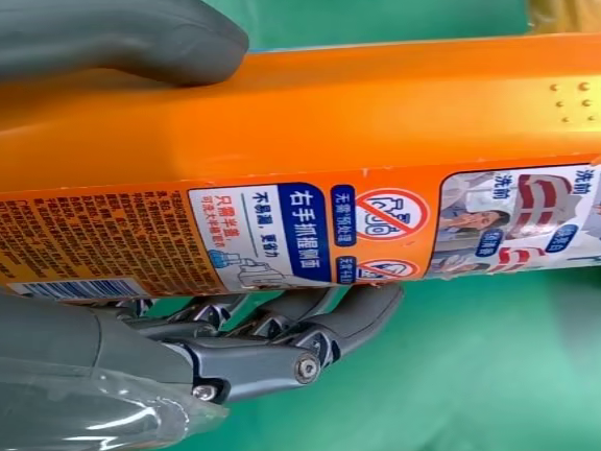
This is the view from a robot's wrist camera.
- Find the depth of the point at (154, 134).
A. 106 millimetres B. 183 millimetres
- A.
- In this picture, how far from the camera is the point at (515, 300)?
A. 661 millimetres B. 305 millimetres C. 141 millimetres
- B.
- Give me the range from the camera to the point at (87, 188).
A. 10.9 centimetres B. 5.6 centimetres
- A.
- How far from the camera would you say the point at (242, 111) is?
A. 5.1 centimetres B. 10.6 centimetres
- B.
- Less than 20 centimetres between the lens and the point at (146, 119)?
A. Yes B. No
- A.
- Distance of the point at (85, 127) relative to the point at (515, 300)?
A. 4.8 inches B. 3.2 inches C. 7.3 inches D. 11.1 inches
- D.
